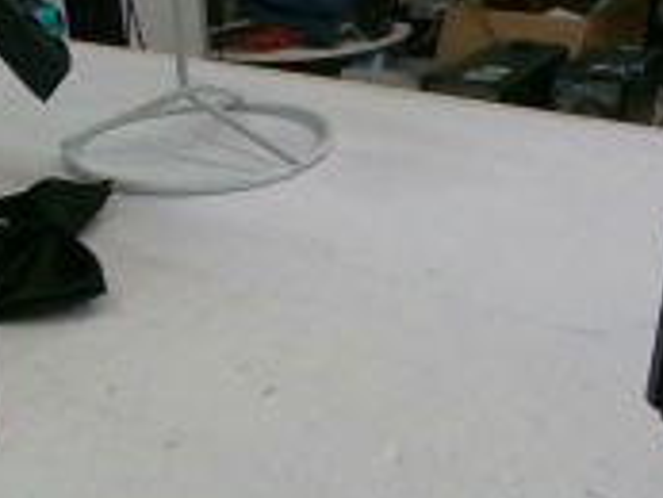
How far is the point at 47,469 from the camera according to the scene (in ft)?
0.660

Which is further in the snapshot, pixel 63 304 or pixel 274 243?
pixel 274 243

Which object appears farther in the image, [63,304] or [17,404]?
[63,304]

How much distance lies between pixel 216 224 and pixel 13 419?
0.135 m

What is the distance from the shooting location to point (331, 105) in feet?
1.594

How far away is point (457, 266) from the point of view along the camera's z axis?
0.300m

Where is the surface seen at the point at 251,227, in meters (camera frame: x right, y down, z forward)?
(-0.033, -0.009, 0.332)

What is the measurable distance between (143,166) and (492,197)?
165mm

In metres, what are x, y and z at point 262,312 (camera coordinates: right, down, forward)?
(-0.023, 0.020, 0.271)

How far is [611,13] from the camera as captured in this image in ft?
8.209

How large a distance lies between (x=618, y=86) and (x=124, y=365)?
5.427ft

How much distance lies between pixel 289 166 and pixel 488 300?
5.47 inches

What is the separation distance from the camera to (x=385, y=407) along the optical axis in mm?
225

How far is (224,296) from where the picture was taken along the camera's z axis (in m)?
0.282

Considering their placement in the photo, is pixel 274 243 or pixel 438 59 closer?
pixel 274 243

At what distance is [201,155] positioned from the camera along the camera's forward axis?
41.4 cm

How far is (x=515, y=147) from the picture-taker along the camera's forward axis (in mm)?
413

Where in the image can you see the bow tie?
(40, 254)
